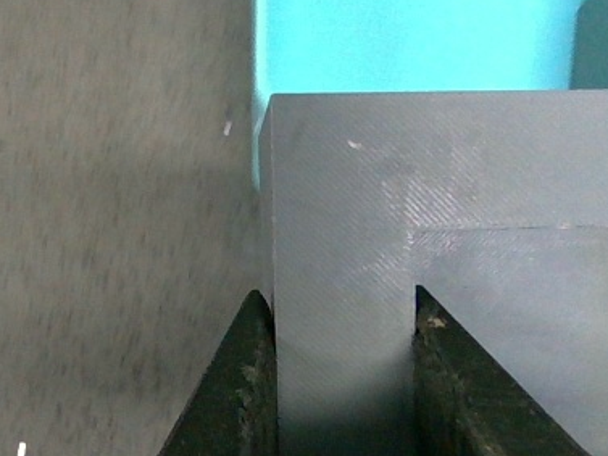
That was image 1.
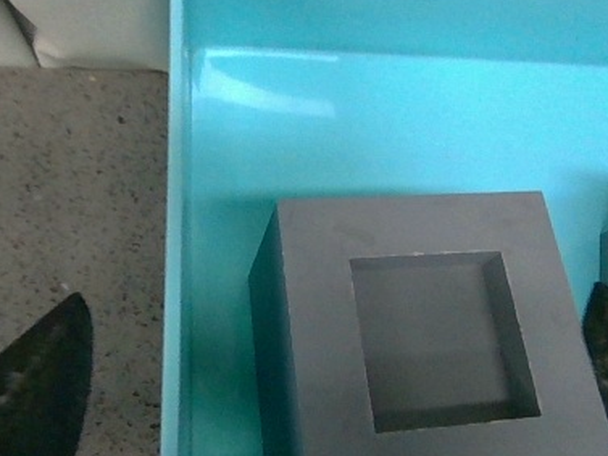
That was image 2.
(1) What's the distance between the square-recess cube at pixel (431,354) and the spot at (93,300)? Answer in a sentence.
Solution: It comes to 13.5 centimeters.
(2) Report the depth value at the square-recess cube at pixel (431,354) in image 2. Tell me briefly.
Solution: Depth: 19.3 centimeters.
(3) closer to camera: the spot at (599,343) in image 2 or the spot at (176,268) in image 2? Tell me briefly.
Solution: The spot at (599,343) in image 2, I think.
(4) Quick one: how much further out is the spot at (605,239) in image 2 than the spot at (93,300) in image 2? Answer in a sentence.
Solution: It's 5.0 centimeters farther away.
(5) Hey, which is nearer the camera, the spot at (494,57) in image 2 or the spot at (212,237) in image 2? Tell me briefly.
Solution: Looks like the spot at (212,237) in image 2.
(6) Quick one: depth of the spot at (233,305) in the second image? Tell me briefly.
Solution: About 26.1 centimeters.
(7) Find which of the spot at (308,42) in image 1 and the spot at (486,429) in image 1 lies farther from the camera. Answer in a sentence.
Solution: The farther one is the spot at (308,42) in image 1.
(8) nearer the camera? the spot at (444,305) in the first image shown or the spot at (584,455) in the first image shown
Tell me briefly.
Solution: The spot at (584,455) in the first image shown.
